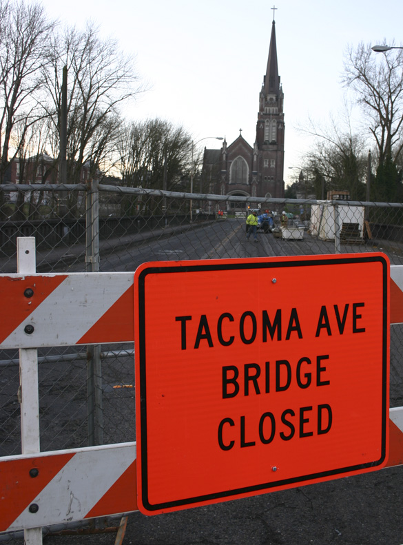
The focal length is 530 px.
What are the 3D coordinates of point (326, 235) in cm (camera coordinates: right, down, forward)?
(109, -33, 467)

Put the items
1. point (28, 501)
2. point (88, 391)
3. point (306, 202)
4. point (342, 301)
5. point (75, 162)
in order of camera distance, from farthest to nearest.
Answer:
point (75, 162) → point (306, 202) → point (88, 391) → point (342, 301) → point (28, 501)

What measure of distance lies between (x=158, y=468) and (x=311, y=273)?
42.7 inches

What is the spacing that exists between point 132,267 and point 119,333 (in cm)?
1162

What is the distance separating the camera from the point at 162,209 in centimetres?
421

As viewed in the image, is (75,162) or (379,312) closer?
(379,312)

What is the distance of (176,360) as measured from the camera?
2.20 meters

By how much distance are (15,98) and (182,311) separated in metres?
23.8

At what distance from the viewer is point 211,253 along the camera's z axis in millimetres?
6855

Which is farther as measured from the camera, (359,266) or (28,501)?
(359,266)

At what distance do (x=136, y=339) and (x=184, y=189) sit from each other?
199ft

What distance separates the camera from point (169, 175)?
177ft

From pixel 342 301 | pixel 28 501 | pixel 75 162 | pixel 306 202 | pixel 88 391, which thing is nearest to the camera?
pixel 28 501

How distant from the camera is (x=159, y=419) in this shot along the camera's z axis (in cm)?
219

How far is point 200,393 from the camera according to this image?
7.34 feet

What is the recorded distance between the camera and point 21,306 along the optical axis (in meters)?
2.07

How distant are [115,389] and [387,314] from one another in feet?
11.8

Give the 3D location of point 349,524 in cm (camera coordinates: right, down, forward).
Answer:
(90, 154, 326)

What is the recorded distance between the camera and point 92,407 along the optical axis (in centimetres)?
315

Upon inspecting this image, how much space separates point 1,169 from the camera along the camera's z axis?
76.1ft

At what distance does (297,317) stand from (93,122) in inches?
1317

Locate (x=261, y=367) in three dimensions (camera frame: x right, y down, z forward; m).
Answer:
(0.26, 0.42, 2.34)
